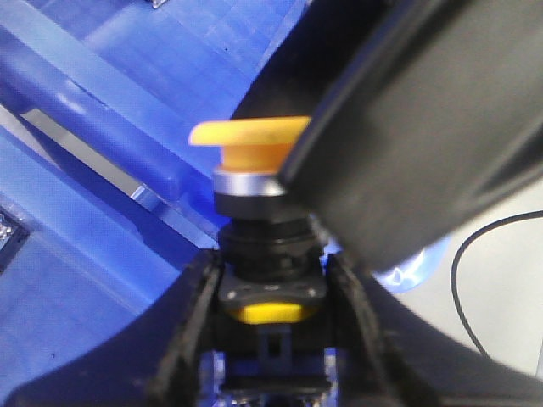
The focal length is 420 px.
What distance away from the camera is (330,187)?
0.082 metres

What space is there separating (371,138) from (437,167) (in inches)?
0.54

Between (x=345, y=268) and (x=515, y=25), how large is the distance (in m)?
0.063

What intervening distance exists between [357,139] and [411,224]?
20 millimetres

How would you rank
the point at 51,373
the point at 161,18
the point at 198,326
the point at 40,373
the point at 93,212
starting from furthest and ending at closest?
1. the point at 161,18
2. the point at 40,373
3. the point at 93,212
4. the point at 198,326
5. the point at 51,373

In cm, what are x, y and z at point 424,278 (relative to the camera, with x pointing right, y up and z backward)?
(6.7, -4.1, -18.5)

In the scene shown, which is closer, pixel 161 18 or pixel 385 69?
pixel 385 69

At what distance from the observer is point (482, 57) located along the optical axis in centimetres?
7.3

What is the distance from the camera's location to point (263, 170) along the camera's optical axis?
100 millimetres

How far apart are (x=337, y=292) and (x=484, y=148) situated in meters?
0.047

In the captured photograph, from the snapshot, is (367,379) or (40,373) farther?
(40,373)

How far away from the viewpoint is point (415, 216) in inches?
3.23

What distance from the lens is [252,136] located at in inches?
3.82

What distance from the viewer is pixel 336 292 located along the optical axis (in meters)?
0.103

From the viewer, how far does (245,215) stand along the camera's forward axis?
10.1cm

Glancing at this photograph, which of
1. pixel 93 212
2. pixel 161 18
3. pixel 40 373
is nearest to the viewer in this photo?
pixel 93 212

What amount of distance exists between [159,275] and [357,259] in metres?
0.109

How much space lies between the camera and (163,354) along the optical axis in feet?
0.215

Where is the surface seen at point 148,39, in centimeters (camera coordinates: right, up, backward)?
(-11.4, 13.6, -38.8)

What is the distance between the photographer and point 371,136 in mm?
78

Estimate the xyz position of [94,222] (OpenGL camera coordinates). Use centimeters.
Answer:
(-7.4, -1.5, -17.6)

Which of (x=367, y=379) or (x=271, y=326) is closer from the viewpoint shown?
(x=367, y=379)
